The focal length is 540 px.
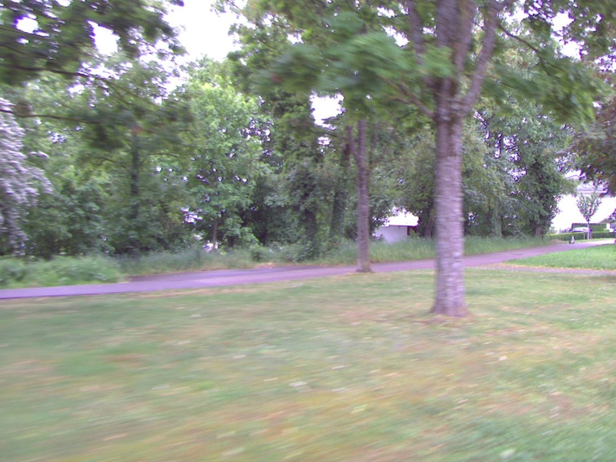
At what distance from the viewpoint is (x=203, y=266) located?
20.7 meters

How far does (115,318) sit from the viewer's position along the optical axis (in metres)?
6.66

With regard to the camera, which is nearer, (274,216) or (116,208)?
(116,208)

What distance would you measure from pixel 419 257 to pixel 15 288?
15.6m

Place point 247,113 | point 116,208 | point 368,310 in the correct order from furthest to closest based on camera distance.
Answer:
point 247,113 > point 116,208 > point 368,310

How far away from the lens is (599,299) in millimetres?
9506

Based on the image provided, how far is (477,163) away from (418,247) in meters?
5.84

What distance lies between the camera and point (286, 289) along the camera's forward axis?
35.3 ft

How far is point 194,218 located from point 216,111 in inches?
409

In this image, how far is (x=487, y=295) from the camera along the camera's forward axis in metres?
9.46

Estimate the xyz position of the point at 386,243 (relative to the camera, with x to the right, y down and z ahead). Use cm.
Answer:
(335, 52, 2274)

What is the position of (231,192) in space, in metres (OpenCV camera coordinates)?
(-4.57, -2.26, 33.40)

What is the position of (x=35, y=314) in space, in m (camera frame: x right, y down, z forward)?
(-3.49, 1.04, 7.25)

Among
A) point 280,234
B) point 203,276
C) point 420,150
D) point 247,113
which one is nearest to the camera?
point 203,276

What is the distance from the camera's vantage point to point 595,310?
7997 mm

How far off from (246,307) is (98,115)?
13.9ft

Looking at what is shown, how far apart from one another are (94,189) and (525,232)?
2712 cm

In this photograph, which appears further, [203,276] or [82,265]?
[203,276]

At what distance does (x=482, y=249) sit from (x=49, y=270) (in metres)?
21.1

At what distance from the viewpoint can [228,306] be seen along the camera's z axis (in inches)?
309

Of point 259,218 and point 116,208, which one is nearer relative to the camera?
point 116,208

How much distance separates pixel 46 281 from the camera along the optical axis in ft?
47.0

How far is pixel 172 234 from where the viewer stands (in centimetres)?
3931
